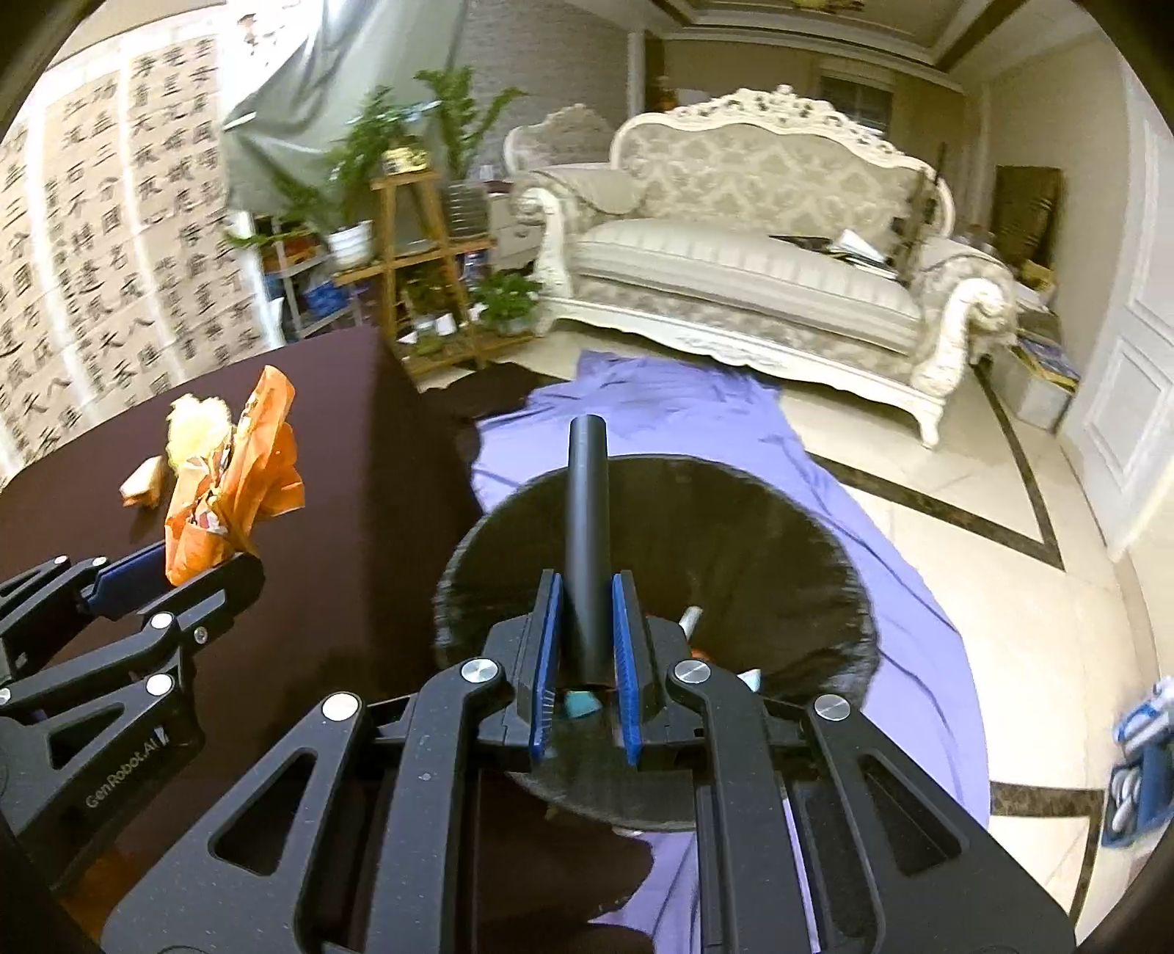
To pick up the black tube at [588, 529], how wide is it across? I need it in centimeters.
1.3 cm or so.
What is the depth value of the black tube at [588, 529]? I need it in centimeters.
The black tube at [588, 529] sits about 13.2 cm away.
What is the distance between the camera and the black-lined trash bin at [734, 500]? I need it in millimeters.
Roughly 341 mm from the viewpoint.
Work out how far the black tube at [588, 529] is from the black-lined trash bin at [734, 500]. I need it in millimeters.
My estimate is 238 mm.
